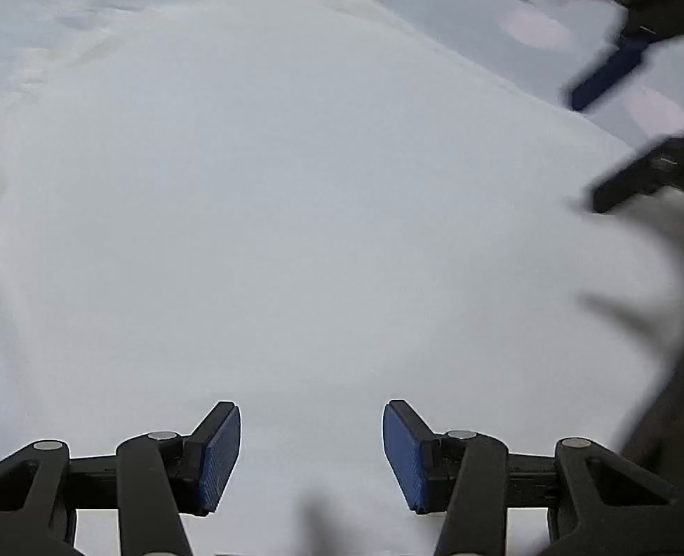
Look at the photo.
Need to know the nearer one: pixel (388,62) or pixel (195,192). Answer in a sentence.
Between pixel (195,192) and pixel (388,62), the nearer to the camera turns out to be pixel (195,192).
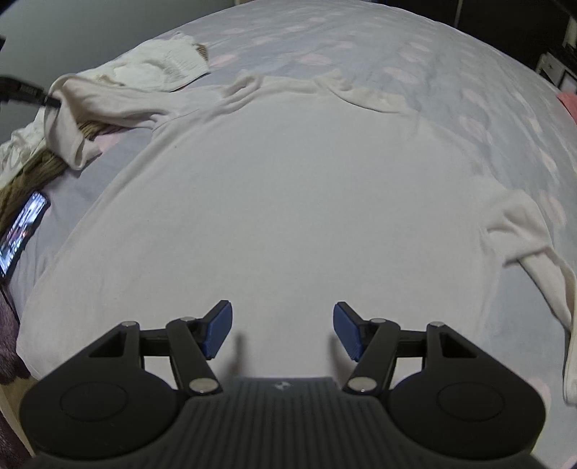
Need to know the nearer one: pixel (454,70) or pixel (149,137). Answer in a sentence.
Between pixel (149,137) and pixel (454,70), the nearer to the camera turns out to be pixel (149,137).
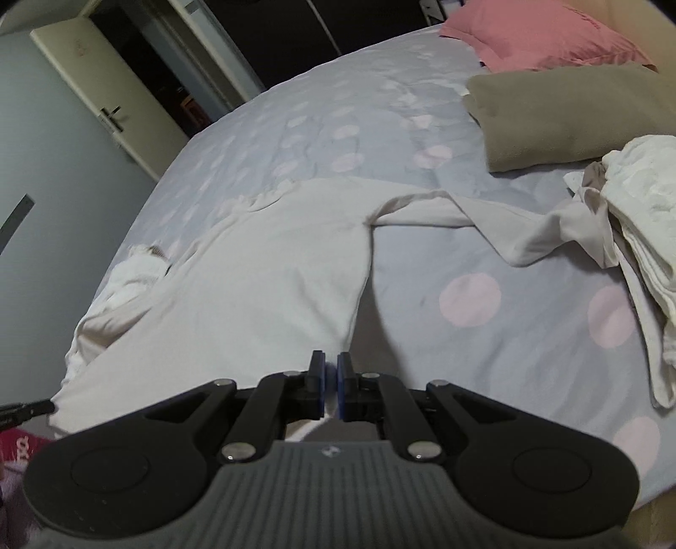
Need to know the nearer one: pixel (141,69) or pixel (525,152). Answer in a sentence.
Between pixel (525,152) and pixel (141,69), the nearer to the camera turns out to be pixel (525,152).
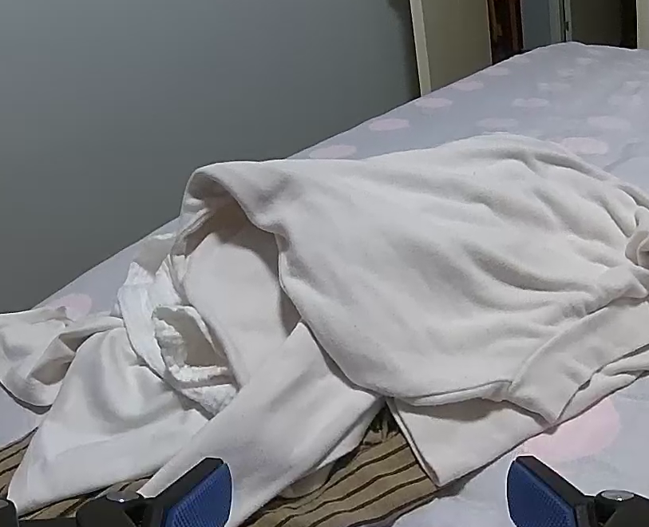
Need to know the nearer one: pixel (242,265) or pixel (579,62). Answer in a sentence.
Between pixel (579,62) and pixel (242,265), the nearer to the camera turns out to be pixel (242,265).
